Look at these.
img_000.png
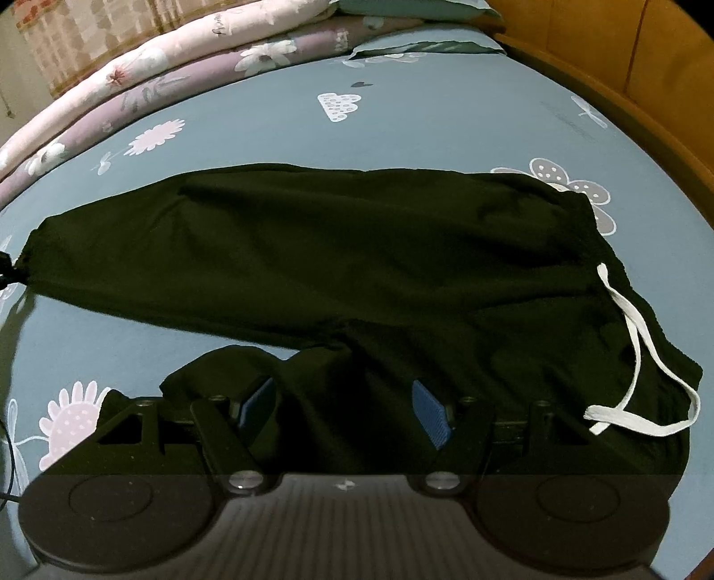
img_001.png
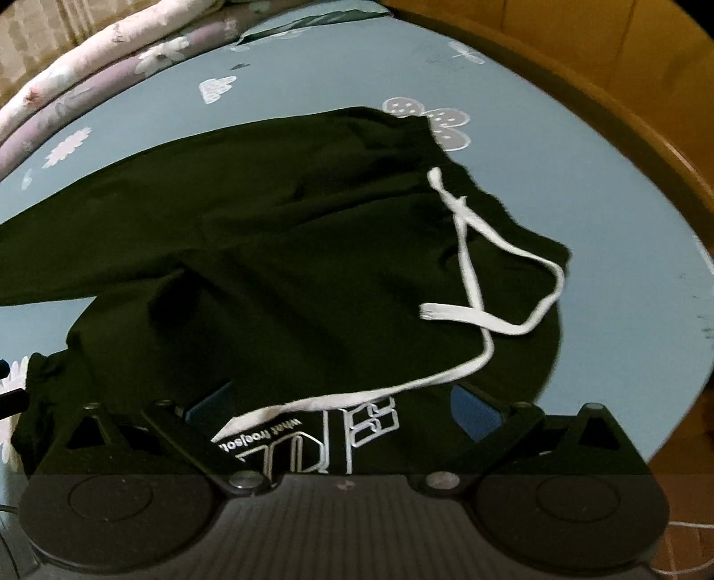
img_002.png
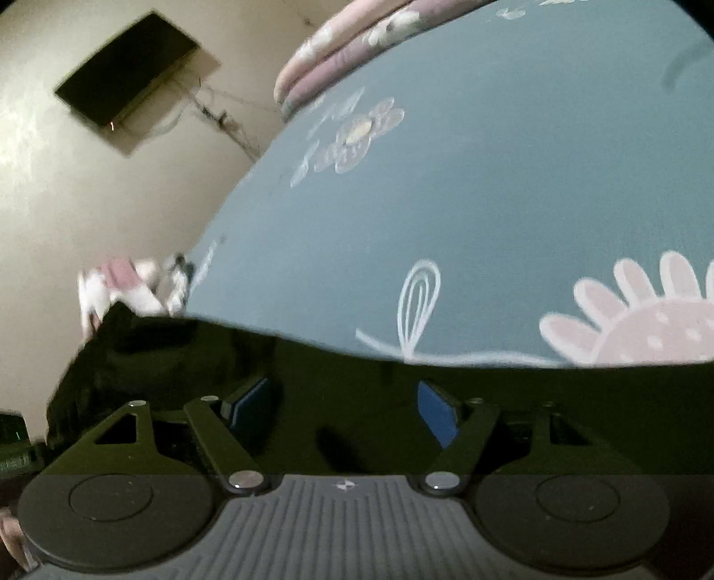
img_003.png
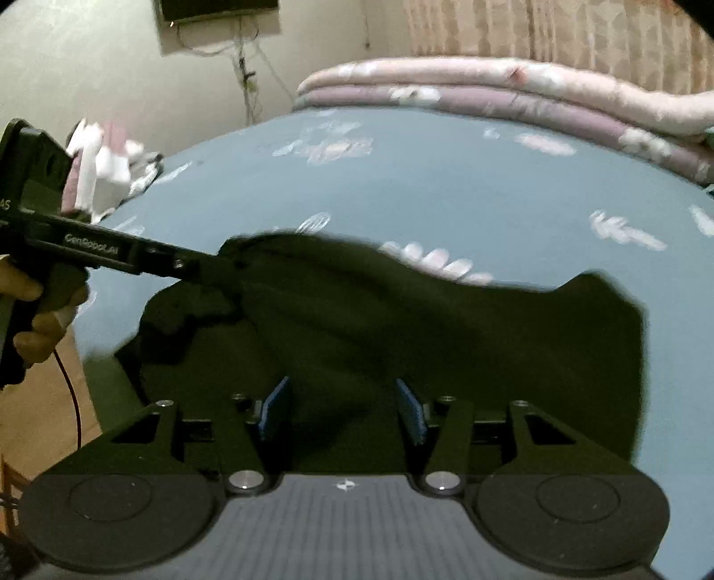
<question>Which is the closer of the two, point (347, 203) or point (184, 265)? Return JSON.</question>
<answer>{"result": "point (184, 265)"}</answer>
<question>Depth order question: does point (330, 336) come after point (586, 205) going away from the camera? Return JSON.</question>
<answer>{"result": false}</answer>
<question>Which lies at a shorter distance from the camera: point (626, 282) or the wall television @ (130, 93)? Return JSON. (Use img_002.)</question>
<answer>{"result": "point (626, 282)"}</answer>
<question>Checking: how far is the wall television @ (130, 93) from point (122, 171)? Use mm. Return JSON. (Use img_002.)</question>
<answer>{"result_mm": 407}</answer>
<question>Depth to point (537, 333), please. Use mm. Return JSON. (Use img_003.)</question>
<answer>{"result_mm": 196}</answer>
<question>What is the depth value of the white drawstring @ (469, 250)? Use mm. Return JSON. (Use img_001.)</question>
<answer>{"result_mm": 231}</answer>
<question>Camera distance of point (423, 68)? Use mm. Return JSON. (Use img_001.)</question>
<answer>{"result_mm": 455}</answer>
